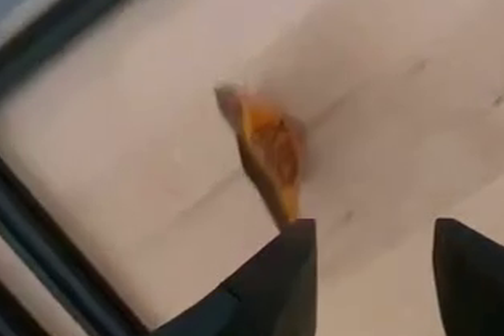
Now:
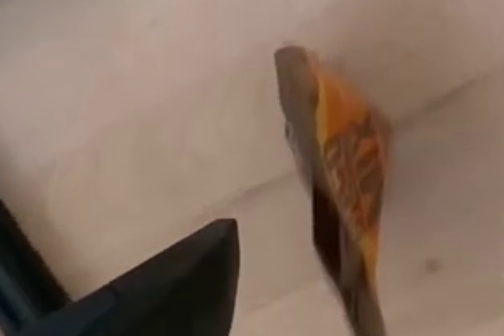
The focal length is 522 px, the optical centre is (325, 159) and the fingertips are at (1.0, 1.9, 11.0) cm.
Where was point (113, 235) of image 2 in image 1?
[128, 230]
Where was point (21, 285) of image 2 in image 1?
[74, 272]
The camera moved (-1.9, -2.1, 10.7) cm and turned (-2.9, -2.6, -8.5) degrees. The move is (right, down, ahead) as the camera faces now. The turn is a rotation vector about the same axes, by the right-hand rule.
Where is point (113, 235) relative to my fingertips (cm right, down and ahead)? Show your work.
Same point in image 1: (128, 230)
Lens distortion: small
With the camera's turn undone = (128, 230) rotated by (2.9, 2.6, 8.5) degrees = (149, 175)
Disparity in y = 175 - 235 = -60 px
Pixels from centre = 175 - 159 = 16 px
Depth = (focal length * move down - pixels from centre * move ahead) / disparity = (522 * (-2.1) - 16 * 10.7) / (-60) = (-1096.2 - 171.2) / (-60) = -1267.4 / (-60) = 21.1 cm
Right of the camera = (x - centre x) * depth / focal length = (113 - 325) * 21.1 / 522 = -8.6 cm
Down from the camera = (y - centre y) * depth / focal length = (235 - 159) * 21.1 / 522 = 3.1 cm
Offset = (right, down, depth) - fingertips = (-8.6, 3.1, 21.1) - (1.0, 1.9, 11.0) = (-9.6, 1.2, 10.1) cm
Between the fingers? no
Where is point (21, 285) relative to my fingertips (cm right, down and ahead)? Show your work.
Same point in image 1: (74, 272)
Lens distortion: small
With the camera's turn undone = (74, 272) rotated by (2.9, 2.6, 8.5) degrees = (93, 207)
Disparity in y = 207 - 285 = -78 px
Pixels from centre = 207 - 159 = 48 px
Depth = (focal length * move down - pixels from centre * move ahead) / disparity = (522 * (-2.1) - 48 * 10.7) / (-78) = (-1096.2 - 513.6) / (-78) = -1609.8 / (-78) = 20.6 cm
Right of the camera = (x - centre x) * depth / focal length = (21 - 325) * 20.6 / 522 = -12.0 cm
Down from the camera = (y - centre y) * depth / focal length = (285 - 159) * 20.6 / 522 = 5.0 cm
Offset = (right, down, depth) - fingertips = (-12.0, 5.0, 20.6) - (1.0, 1.9, 11.0) = (-13.0, 3.1, 9.6) cm
Between the fingers? no
